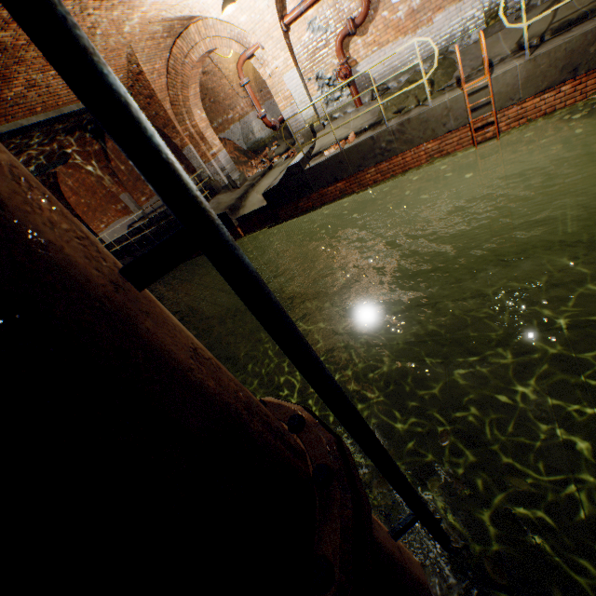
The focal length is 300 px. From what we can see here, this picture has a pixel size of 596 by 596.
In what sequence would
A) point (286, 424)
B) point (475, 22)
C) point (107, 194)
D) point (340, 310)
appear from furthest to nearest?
point (107, 194)
point (340, 310)
point (475, 22)
point (286, 424)

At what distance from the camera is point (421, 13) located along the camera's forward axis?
7.35 metres

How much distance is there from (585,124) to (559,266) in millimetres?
3200

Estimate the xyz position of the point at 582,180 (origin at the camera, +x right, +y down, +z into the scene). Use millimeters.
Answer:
(6474, -2681, 6781)

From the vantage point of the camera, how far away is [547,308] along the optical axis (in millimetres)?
7238

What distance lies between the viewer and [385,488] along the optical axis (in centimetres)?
263

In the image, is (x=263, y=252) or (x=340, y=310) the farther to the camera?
(x=263, y=252)

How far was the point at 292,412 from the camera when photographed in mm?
1498

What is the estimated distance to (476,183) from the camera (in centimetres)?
750

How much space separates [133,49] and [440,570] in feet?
44.8

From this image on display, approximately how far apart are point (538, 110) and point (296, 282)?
27.6 ft

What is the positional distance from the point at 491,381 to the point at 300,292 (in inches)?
281

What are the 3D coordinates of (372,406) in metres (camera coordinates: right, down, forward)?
(1.96, 2.88, 7.91)

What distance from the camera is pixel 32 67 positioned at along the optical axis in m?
6.21

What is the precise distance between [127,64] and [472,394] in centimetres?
1287

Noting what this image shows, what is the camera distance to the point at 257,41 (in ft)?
28.0

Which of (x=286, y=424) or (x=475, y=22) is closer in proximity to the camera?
(x=286, y=424)

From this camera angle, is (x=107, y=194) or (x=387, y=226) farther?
(x=107, y=194)

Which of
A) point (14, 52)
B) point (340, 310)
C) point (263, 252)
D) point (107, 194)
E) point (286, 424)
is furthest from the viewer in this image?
point (107, 194)

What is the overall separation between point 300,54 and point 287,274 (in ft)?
22.8

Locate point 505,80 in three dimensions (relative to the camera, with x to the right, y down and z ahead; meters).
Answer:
(4.19, -4.39, 6.02)

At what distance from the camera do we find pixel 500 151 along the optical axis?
6750mm

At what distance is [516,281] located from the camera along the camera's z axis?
7.94 metres
